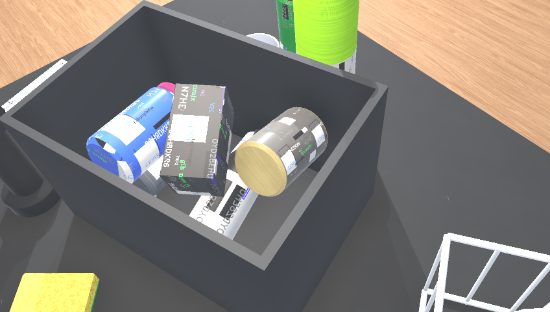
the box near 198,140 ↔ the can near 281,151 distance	10 cm
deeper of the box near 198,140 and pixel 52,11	Pixel 52,11
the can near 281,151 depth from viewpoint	55 cm
